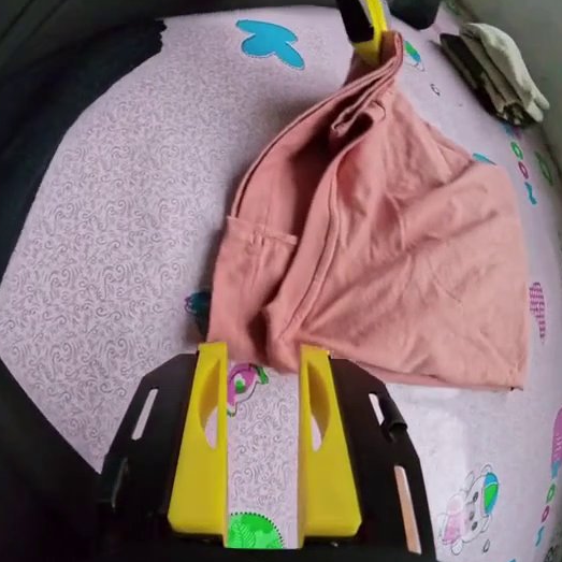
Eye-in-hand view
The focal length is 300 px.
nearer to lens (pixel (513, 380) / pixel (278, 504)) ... pixel (278, 504)
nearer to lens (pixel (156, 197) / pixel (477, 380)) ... pixel (156, 197)
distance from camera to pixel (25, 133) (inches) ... 8
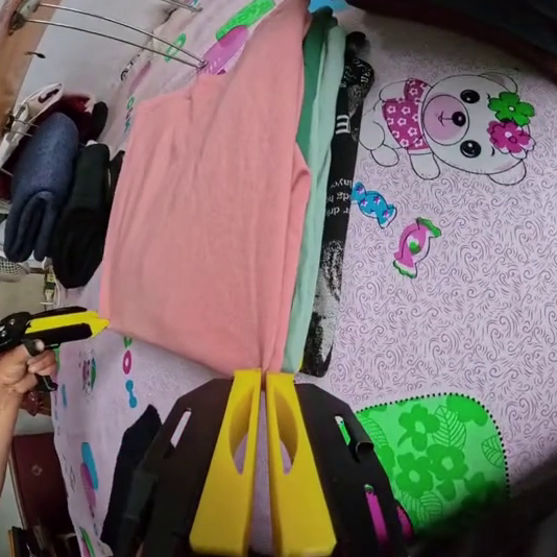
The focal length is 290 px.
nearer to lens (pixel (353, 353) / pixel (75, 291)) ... pixel (353, 353)
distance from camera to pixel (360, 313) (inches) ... 10
